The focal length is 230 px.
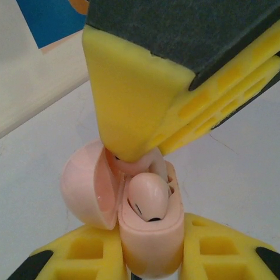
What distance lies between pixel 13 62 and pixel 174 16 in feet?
2.017

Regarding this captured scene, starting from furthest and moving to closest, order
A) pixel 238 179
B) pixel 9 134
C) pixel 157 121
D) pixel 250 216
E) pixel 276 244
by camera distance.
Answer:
pixel 9 134, pixel 238 179, pixel 250 216, pixel 276 244, pixel 157 121

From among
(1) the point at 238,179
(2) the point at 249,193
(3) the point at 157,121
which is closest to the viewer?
(3) the point at 157,121

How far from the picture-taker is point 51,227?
311 millimetres

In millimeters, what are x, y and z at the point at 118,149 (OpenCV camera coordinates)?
(-7, 3, 74)

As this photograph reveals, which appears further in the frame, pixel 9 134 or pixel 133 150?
pixel 9 134

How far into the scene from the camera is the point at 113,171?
7.9cm

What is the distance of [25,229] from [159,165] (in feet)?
1.012

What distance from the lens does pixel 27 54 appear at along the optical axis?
58.1 centimetres

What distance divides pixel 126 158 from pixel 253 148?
0.322m

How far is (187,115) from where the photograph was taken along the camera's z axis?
6.2 cm

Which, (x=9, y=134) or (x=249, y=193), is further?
(x=9, y=134)

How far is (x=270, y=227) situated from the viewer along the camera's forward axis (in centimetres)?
24.4

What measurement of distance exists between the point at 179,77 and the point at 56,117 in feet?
1.803

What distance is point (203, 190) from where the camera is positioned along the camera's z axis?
0.303 meters

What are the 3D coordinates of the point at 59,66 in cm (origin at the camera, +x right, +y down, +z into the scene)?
(-22.8, -20.9, 65.7)

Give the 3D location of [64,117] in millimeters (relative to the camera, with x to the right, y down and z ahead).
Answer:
(-177, -55, 550)

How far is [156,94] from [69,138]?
1.459 ft

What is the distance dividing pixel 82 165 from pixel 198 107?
36 millimetres

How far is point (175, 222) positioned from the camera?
0.206 ft

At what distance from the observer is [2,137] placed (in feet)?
1.744

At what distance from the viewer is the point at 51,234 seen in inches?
11.84

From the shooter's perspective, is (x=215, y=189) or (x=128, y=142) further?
(x=215, y=189)
